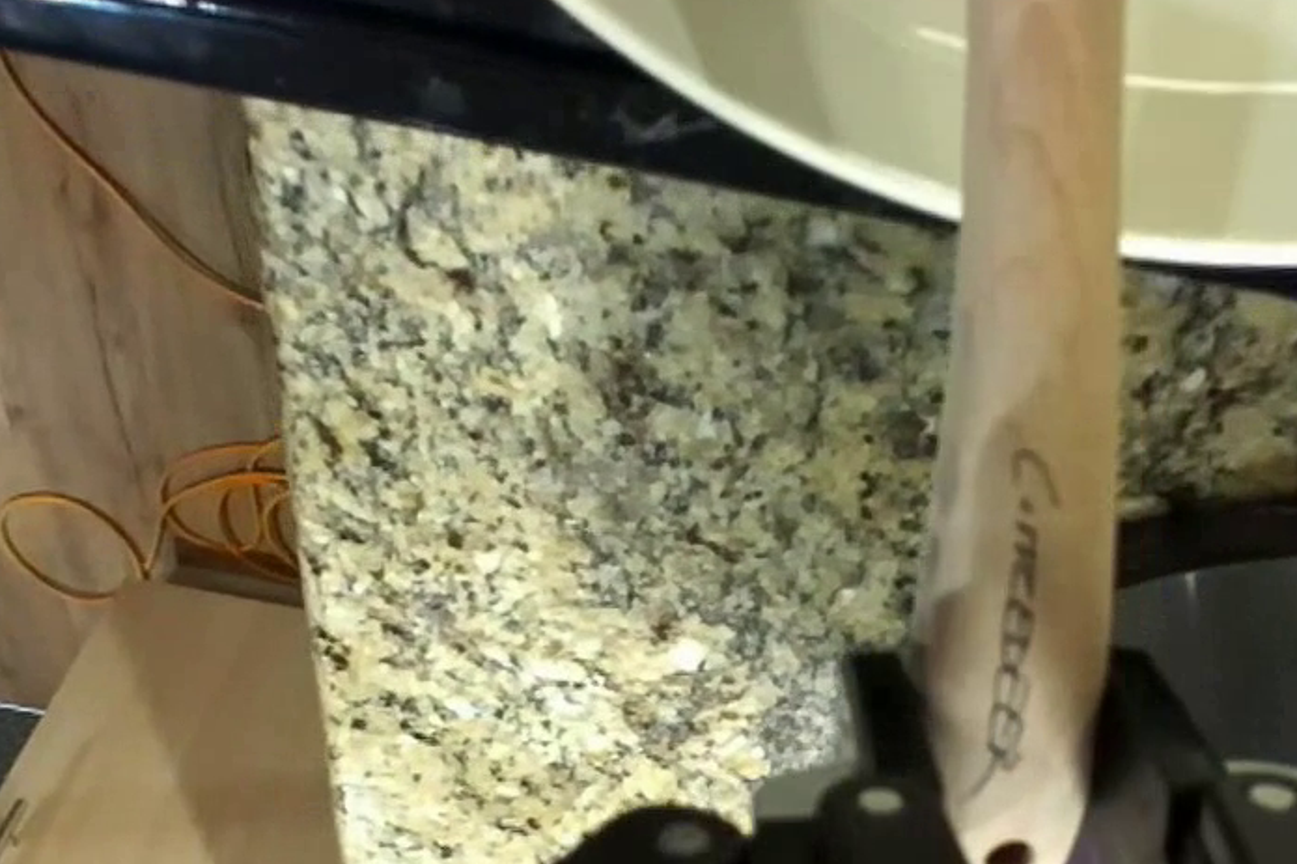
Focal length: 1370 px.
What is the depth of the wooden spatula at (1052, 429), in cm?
15.7
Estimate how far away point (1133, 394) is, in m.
0.367
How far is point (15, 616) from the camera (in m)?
1.857
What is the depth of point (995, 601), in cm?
15.9
